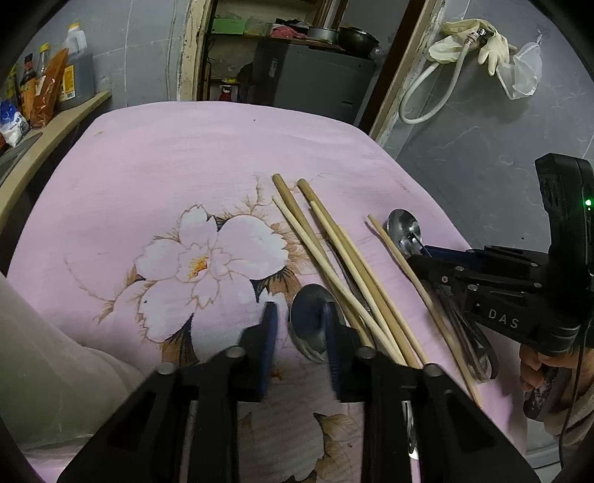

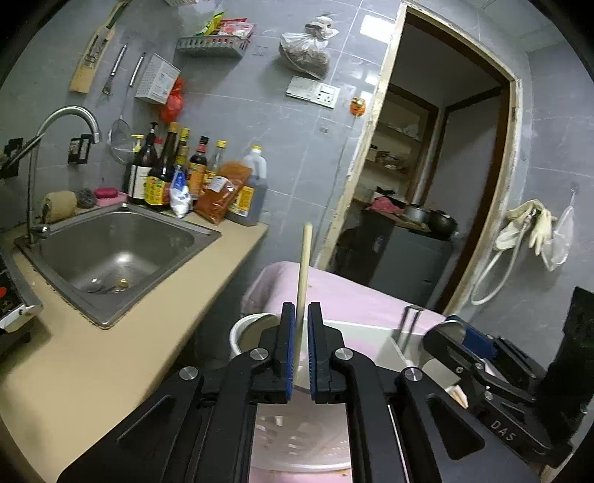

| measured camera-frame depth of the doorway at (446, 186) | 57 inches. |
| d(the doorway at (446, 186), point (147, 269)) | 75 inches. |
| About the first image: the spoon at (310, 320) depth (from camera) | 5 inches. |
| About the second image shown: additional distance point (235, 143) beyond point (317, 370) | 25 inches. |
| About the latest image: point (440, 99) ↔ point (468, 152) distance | 34 inches. |
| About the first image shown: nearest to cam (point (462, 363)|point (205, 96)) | Point (462, 363). |
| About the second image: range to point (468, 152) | 47 inches. |
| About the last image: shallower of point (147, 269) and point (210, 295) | Point (210, 295). |
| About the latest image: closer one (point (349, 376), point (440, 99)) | Point (349, 376). |
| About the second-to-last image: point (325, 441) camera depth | 3 inches. |
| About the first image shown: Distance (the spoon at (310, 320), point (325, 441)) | 3 inches. |
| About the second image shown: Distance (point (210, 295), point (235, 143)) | 23 inches. |
